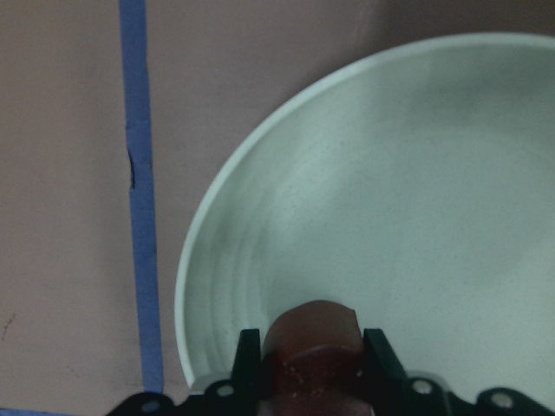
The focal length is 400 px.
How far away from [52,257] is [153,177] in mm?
61

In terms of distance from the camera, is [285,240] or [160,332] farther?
[160,332]

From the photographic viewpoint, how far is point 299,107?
4.85 inches

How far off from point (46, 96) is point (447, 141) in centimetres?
15.2

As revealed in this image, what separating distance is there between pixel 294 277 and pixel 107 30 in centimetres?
11.7

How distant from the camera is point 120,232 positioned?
0.553 ft

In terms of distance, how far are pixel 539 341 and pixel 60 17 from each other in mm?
224

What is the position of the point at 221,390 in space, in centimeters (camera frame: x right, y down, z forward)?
(-1.7, 5.1, 11.1)

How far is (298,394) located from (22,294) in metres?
0.14

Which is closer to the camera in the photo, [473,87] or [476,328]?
[473,87]

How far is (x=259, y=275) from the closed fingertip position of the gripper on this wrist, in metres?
0.04

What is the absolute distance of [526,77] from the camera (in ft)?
0.41

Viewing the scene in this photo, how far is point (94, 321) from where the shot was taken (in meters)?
0.18

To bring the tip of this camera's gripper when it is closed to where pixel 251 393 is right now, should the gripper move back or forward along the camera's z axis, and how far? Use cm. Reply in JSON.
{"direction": "back", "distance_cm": 4.7}

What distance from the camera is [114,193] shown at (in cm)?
16.4

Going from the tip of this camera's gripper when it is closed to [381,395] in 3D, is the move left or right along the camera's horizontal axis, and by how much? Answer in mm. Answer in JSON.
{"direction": "right", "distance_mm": 18}

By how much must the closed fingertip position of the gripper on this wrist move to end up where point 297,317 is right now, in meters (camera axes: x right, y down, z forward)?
(-0.006, -0.018, -0.014)

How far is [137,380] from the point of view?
0.19 meters

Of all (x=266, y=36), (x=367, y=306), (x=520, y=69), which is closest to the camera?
(x=520, y=69)

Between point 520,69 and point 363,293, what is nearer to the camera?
point 520,69

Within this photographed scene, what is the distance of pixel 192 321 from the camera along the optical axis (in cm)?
15.1

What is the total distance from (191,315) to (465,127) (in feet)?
0.39

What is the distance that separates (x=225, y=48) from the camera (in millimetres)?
145

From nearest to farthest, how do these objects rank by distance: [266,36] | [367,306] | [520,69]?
[520,69] < [266,36] < [367,306]

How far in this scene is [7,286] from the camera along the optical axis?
0.18m

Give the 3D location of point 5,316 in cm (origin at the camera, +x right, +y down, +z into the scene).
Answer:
(-12.8, 5.1, 18.5)

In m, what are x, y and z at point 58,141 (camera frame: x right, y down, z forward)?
(-0.089, -0.026, 0.160)
